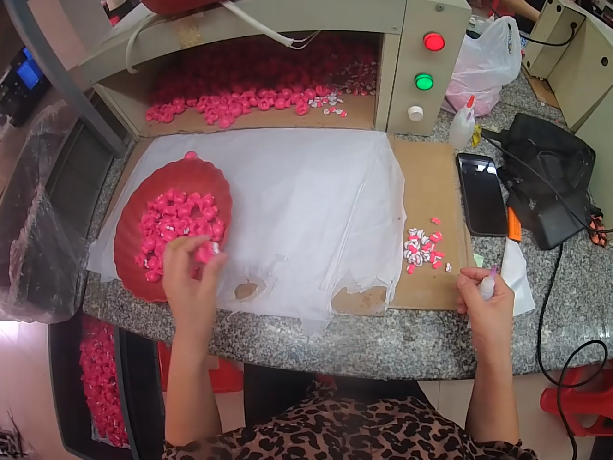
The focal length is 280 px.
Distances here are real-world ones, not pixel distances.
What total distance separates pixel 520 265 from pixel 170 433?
1.936 ft

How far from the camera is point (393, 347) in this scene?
356mm

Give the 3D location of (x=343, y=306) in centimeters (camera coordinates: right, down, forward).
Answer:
(5.0, 10.5, 37.9)

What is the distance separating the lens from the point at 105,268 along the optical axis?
19.09 inches

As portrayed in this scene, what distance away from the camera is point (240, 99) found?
0.54 metres

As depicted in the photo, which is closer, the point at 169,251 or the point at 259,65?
the point at 169,251

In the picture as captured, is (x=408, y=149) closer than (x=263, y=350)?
No

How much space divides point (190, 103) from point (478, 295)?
26.69 inches

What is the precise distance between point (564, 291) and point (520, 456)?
30.4cm

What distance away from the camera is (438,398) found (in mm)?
902

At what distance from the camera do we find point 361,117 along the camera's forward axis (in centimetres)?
50.0

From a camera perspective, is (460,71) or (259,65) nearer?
(460,71)

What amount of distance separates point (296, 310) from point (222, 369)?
74.0cm

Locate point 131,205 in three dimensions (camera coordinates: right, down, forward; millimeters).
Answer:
(-347, -56, 479)

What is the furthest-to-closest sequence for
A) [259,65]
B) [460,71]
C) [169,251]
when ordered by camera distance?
[259,65], [460,71], [169,251]

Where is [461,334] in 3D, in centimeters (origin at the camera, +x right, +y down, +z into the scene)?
(22.0, 14.9, 34.4)

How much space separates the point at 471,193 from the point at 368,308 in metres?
1.53

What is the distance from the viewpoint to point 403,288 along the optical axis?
37.8 cm

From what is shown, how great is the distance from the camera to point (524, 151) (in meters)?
0.40

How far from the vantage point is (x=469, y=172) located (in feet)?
4.94

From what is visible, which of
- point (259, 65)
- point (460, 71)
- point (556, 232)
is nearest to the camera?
point (556, 232)

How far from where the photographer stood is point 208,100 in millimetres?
562

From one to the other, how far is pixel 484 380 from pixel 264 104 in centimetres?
60.2
